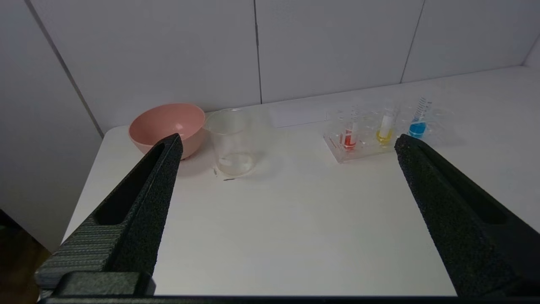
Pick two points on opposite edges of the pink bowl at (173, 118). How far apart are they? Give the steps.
Physical size: about 14.2 cm
Opposite edges: (128, 131), (206, 131)
Size in pixels = 206 - 128 = 78 px
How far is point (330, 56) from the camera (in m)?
0.668
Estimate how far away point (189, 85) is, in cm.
64.1
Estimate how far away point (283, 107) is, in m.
0.660
